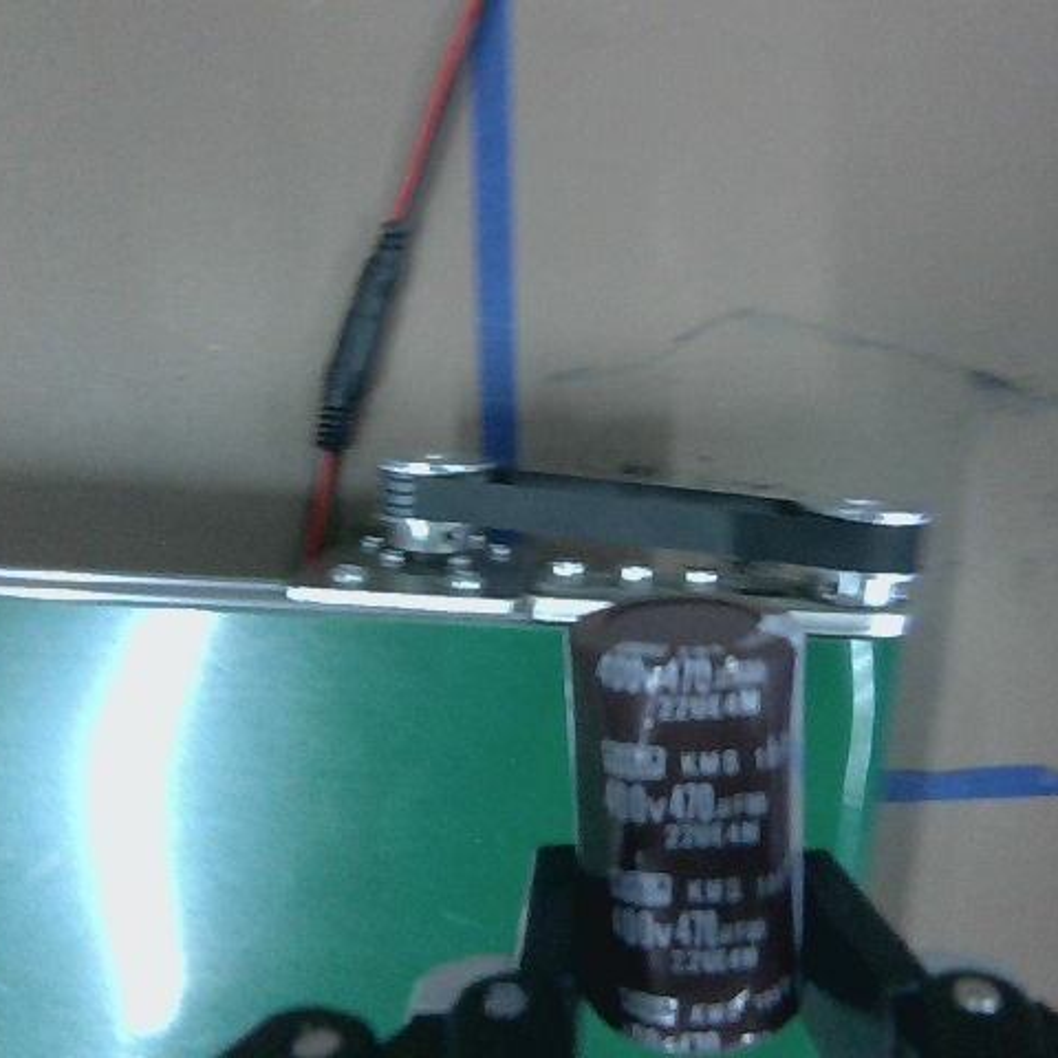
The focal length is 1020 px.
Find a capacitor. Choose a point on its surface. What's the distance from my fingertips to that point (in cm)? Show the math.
Where the fingertips would meet: pixel (688, 905), depth ≈ 16.0 cm
Capacitor: pixel (686, 684), depth ≈ 13.1 cm
Forward = object depth - fingertip depth = 13.1 - 16.0 = -2.9 cm
Right of the fingertips ≈ -0.2 cm
Down from the fingertips ≈ -3.9 cm
Straight-line distance = √(forward² + right² + down²) = √((-2.9)² + (-0.2)² + (-3.9)²) = 4.9 cm
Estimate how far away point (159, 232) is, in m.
0.264
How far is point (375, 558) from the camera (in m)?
0.231
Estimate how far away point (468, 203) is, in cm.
26.6
